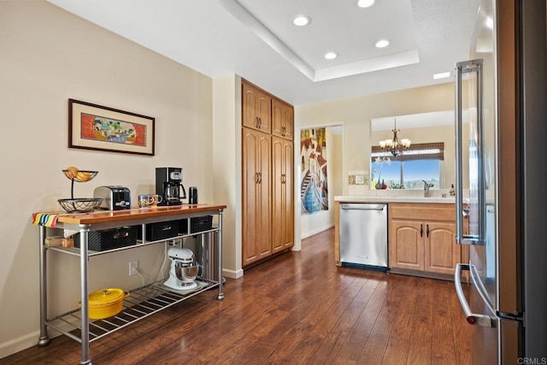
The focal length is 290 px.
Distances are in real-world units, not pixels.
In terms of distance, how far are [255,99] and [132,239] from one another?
2.38 metres

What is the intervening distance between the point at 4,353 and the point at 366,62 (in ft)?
13.2

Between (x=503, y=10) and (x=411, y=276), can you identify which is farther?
(x=411, y=276)

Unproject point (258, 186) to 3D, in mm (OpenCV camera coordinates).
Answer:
(-195, 56, 3783)

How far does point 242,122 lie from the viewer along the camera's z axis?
3.49 metres

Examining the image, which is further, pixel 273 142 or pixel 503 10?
pixel 273 142

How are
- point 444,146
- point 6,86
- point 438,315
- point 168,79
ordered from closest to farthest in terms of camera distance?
point 6,86 → point 438,315 → point 168,79 → point 444,146

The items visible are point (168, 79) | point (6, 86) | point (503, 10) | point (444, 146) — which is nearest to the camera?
point (503, 10)

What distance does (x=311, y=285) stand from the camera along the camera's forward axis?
3066 millimetres

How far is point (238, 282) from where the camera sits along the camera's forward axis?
319 centimetres

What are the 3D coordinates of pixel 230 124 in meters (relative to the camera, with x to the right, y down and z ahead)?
(-0.50, -0.68, 3.38)

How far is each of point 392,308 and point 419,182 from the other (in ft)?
6.54

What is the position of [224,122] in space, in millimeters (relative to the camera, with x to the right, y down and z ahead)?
(-581, -707, 3432)

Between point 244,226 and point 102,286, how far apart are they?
157 cm

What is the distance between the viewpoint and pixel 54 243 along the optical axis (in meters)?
1.96

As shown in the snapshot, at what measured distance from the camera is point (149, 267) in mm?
2801

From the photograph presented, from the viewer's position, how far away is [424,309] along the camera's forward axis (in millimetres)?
2488

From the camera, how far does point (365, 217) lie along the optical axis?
359 centimetres

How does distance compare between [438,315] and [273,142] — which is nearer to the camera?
[438,315]

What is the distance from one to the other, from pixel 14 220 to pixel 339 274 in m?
3.04

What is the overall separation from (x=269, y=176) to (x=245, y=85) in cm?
123

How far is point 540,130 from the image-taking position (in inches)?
30.6

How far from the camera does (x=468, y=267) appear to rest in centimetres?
143
